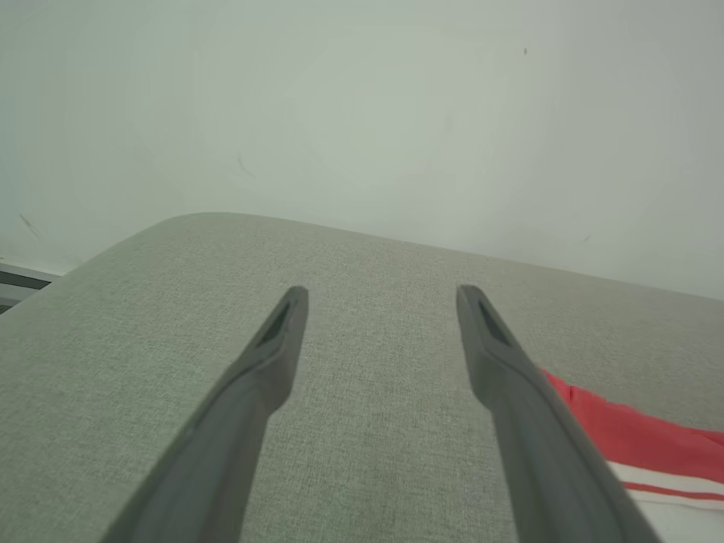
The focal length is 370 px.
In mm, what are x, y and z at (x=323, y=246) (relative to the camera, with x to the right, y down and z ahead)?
(-44, -28, 417)

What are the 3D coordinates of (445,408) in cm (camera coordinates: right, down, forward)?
(5.3, 8.8, 22.8)

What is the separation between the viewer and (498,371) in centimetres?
7.4

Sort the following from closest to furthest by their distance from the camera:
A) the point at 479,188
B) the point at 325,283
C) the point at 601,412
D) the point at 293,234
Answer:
1. the point at 601,412
2. the point at 325,283
3. the point at 293,234
4. the point at 479,188

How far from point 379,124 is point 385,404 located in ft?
1.490

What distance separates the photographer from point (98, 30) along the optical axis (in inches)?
22.00

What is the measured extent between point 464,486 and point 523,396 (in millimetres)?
154

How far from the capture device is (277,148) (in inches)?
23.59

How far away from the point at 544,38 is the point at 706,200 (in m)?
0.359

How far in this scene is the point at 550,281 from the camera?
1.338 feet

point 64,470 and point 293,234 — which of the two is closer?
point 64,470

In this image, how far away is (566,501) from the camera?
0.051m

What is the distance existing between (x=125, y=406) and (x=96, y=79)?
610mm

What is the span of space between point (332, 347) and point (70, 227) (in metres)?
0.738

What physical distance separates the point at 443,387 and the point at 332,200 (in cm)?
44.4

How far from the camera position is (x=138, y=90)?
59.1 cm

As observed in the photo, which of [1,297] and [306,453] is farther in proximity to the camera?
[1,297]

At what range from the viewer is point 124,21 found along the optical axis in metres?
0.548

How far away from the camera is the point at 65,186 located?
27.21 inches

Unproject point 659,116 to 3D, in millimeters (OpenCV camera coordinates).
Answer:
(424, -222, 496)

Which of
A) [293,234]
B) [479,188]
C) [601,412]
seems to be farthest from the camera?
[479,188]

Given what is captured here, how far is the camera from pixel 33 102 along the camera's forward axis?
626 millimetres

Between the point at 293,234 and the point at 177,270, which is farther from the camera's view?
the point at 293,234
